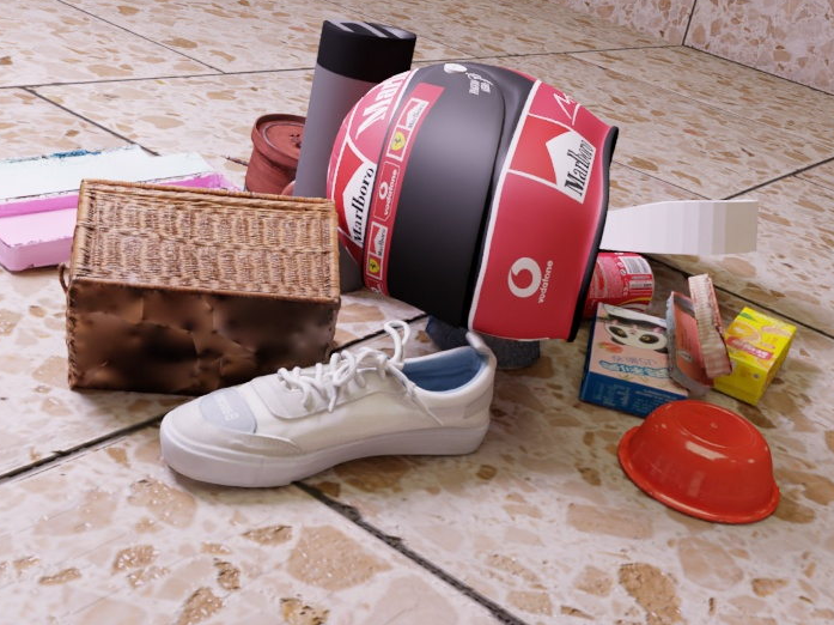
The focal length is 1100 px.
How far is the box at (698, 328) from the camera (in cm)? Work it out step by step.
Opposite edges: (676, 292), (701, 397)
Physical size ≈ 9.7 cm
Size in the image = √((701 − 676)² + (397 − 292)²) = 108 px
Depth = focal length × physical size / size in the image = 1100 × 9.7 / 108 = 98.8 cm
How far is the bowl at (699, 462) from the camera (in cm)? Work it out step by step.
Opposite edges: (621, 438), (779, 500)
Physical size ≈ 13.2 cm
Size in the image = √((779 − 621)² + (500 − 438)²) = 170 px
Depth = focal length × physical size / size in the image = 1100 × 13.2 / 170 = 85.4 cm
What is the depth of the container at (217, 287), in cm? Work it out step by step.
Opposite edges: (60, 285), (338, 285)
Physical size ≈ 20.3 cm
Size in the image = 338 − 60 = 278 px
Depth = focal length × physical size / size in the image = 1100 × 20.3 / 278 = 80.3 cm
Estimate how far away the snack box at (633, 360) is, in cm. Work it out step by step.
Opposite edges: (633, 309), (633, 415)
Physical size ≈ 9.5 cm
Size in the image = 415 − 309 = 106 px
Depth = focal length × physical size / size in the image = 1100 × 9.5 / 106 = 98.6 cm
